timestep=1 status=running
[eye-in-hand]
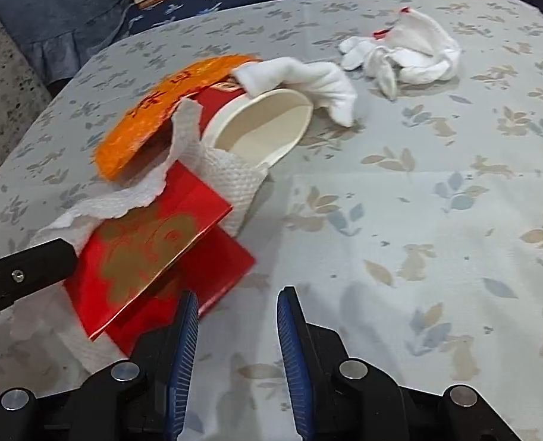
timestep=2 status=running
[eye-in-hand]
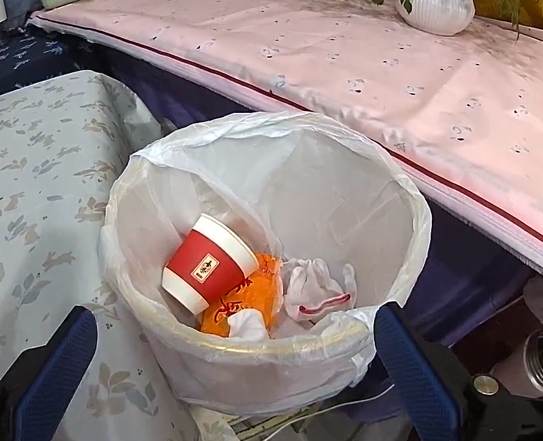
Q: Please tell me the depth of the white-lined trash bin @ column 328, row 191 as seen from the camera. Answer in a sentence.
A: The white-lined trash bin @ column 328, row 191 lies at roughly 15.1 inches from the camera.
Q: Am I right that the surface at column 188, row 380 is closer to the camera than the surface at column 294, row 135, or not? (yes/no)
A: yes
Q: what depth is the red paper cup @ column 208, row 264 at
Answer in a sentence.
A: Seen from the camera, the red paper cup @ column 208, row 264 lies at a depth of 14.0 inches.
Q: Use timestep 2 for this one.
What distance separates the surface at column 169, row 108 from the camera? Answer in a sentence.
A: Relative to the camera, the surface at column 169, row 108 sits at a depth of 31.6 inches.
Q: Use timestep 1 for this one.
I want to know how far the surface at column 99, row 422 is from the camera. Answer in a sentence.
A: Relative to the camera, the surface at column 99, row 422 sits at a depth of 2.3 inches.
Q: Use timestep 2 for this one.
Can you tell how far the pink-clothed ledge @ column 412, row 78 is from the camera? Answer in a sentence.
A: Measured from the camera, the pink-clothed ledge @ column 412, row 78 is 16.0 inches away.
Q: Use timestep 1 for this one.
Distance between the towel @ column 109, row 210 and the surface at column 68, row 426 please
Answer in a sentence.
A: The distance separating the towel @ column 109, row 210 and the surface at column 68, row 426 is roughly 5.0 inches.
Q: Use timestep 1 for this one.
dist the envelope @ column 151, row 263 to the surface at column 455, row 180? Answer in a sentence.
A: The vector from the envelope @ column 151, row 263 to the surface at column 455, row 180 has a length of 7.0 inches.
